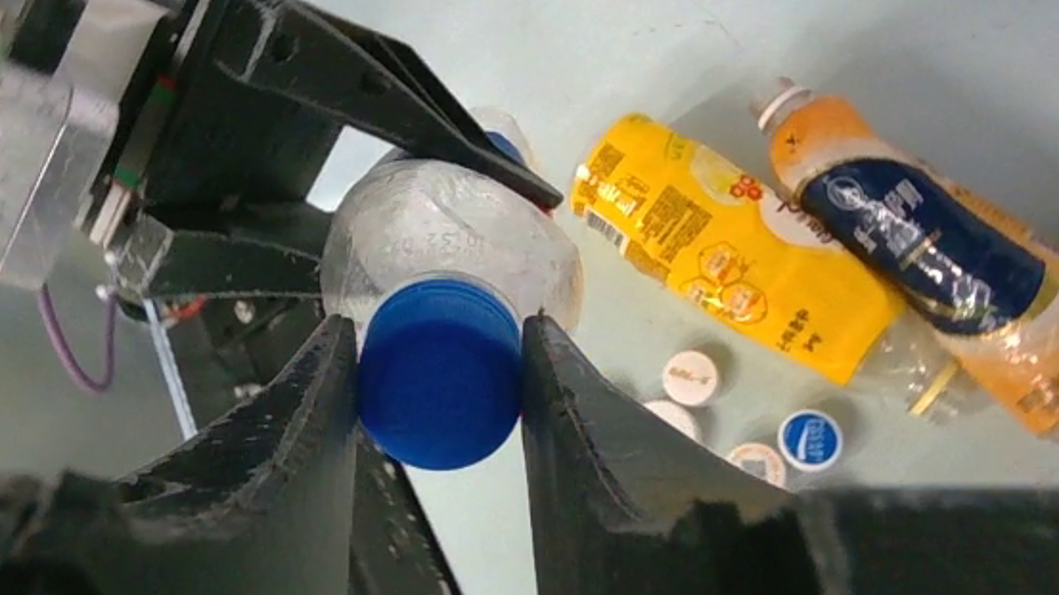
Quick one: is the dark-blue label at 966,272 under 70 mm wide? Yes
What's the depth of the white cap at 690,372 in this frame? 438 mm
